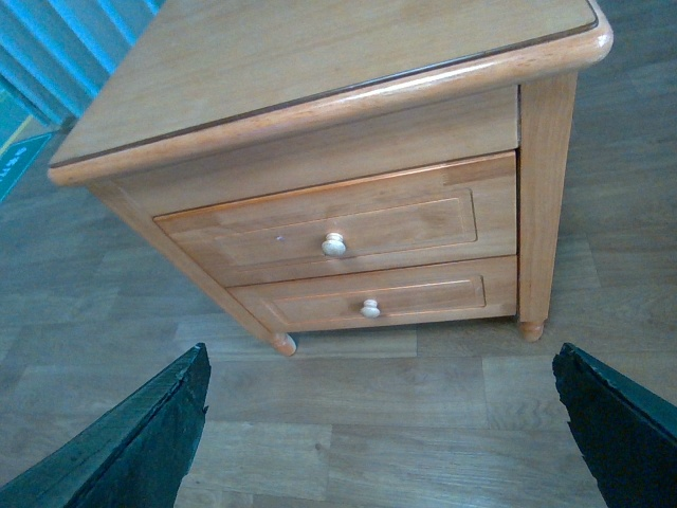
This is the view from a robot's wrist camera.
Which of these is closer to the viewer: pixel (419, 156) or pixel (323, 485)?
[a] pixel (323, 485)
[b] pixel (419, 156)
[b] pixel (419, 156)
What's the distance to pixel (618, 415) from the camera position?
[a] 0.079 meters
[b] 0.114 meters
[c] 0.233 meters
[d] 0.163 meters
[a] 0.079 meters
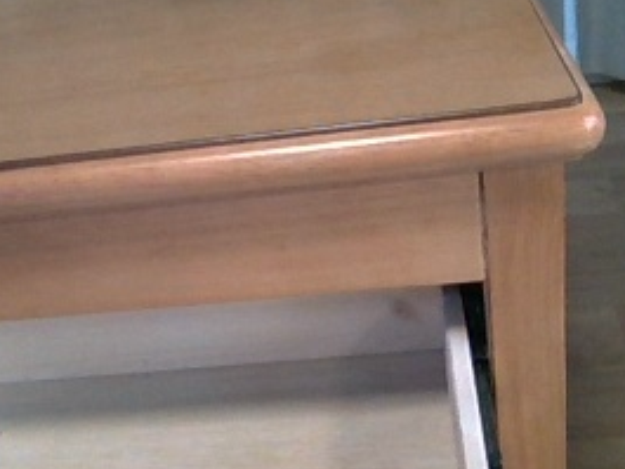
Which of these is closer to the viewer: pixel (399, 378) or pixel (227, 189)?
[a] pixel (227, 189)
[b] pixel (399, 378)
[a] pixel (227, 189)
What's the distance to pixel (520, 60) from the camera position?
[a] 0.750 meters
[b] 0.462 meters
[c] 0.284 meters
[b] 0.462 meters
